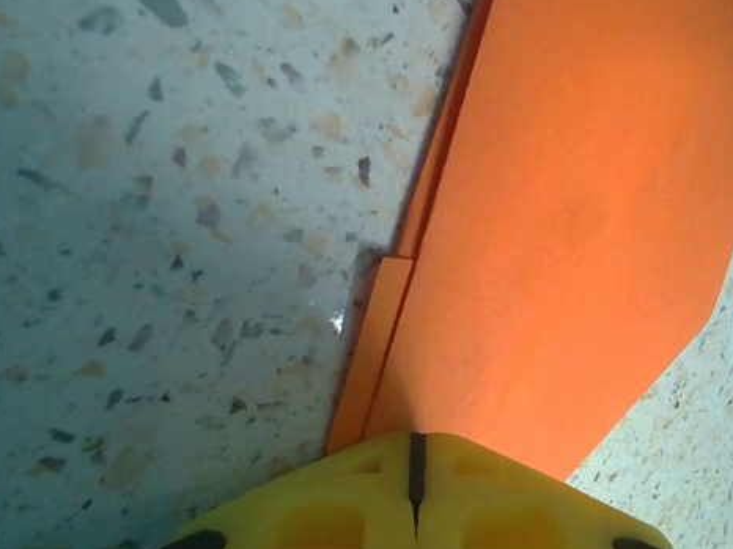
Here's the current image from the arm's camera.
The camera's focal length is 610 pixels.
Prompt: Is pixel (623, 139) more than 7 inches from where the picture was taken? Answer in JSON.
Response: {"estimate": false}

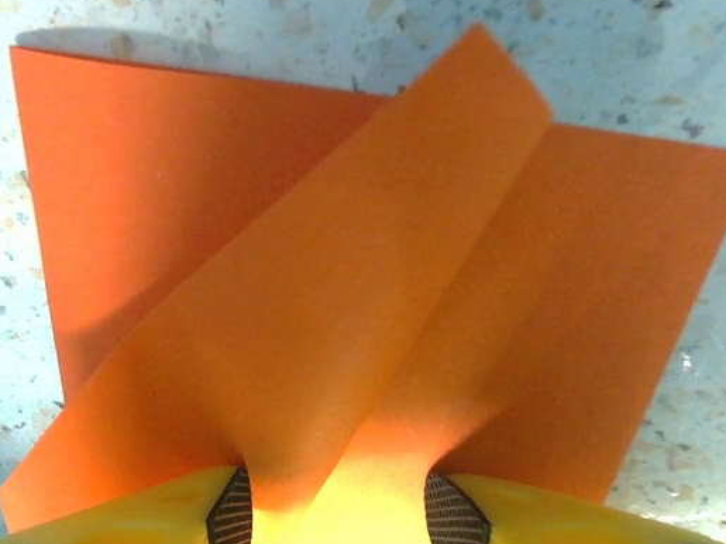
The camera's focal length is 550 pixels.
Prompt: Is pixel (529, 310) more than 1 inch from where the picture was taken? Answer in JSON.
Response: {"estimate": true}

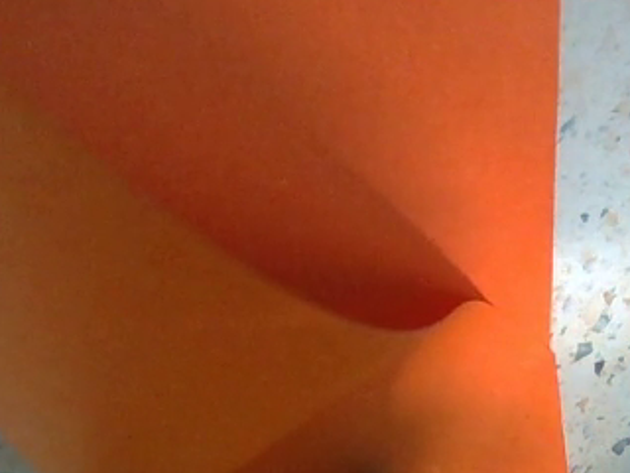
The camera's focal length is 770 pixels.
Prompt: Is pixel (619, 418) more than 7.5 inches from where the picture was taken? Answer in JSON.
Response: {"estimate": false}

